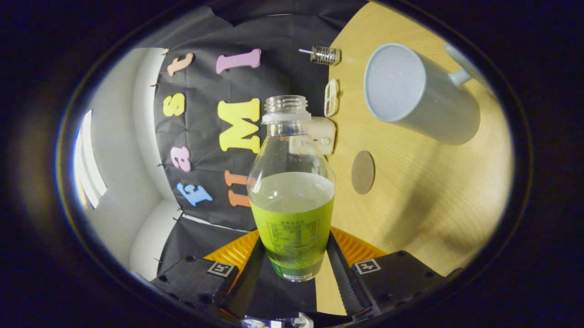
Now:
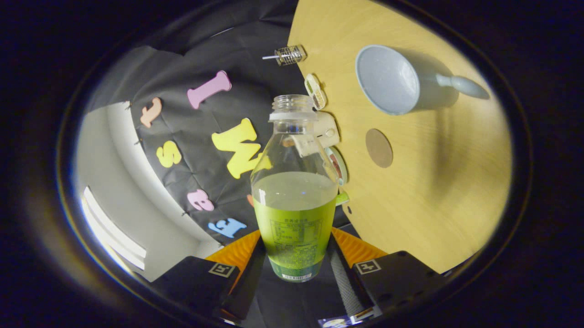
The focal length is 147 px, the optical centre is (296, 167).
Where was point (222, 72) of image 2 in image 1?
[258, 50]
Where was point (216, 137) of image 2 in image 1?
[222, 106]
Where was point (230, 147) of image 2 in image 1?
[230, 119]
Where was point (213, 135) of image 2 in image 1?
[221, 102]
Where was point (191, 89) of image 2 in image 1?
[223, 56]
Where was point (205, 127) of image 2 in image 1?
[217, 93]
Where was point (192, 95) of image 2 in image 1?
[220, 61]
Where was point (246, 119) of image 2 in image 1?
[257, 99]
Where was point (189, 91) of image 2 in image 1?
[220, 56]
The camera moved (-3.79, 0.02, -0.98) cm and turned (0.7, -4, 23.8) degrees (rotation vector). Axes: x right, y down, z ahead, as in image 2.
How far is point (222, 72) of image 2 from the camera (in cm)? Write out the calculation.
Match in image 1: (258, 50)
Lens distortion: too large to triangulate
Depth ≈ 54.7 cm
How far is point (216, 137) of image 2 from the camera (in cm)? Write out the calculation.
Match in image 1: (222, 106)
Lens distortion: too large to triangulate
Depth ≈ 73.4 cm
